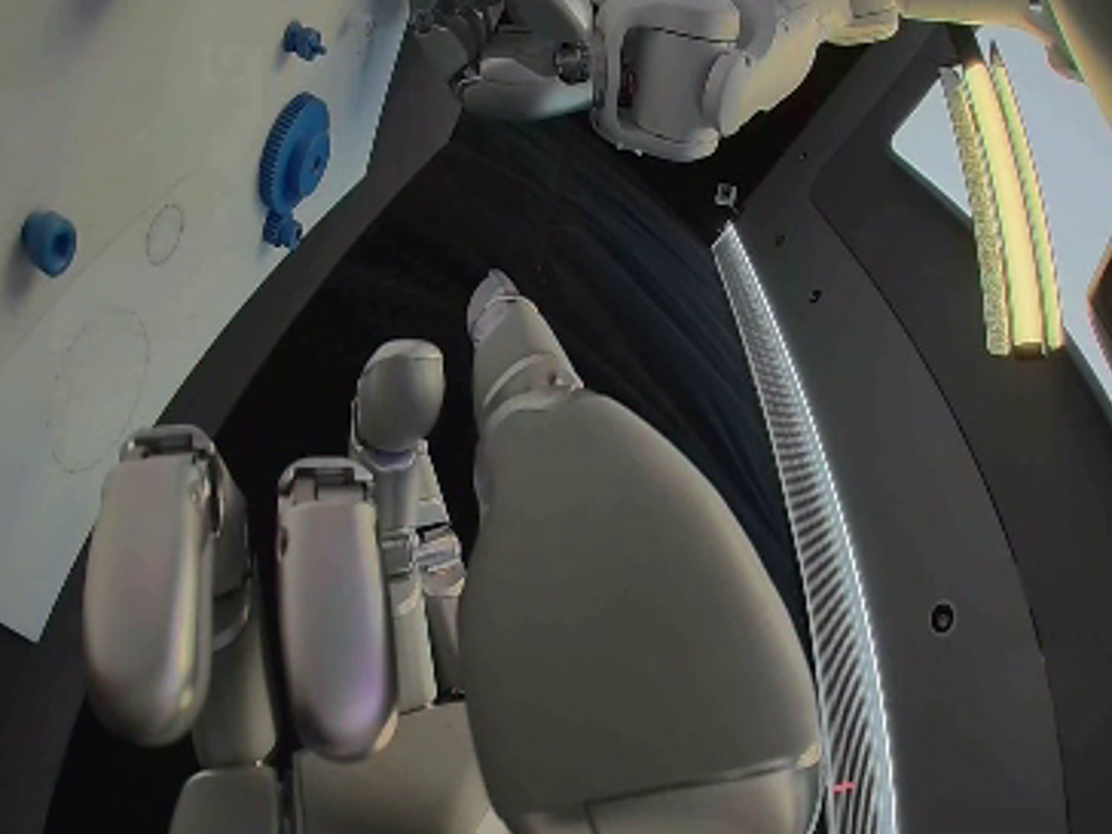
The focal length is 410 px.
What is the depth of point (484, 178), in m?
1.242
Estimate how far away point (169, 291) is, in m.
0.155
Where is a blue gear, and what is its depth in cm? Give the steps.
Pixel: (297, 154)
Opposite edges: (269, 239), (315, 100)
Size in the image = sqrt((315 - 269)**2 + (239 - 100)**2) = 146 px
Actual size ~ 7.4 cm
Depth = focal length * actual size / size in the image = 410 * 7.4 / 146 = 20.8 cm
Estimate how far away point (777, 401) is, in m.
1.701
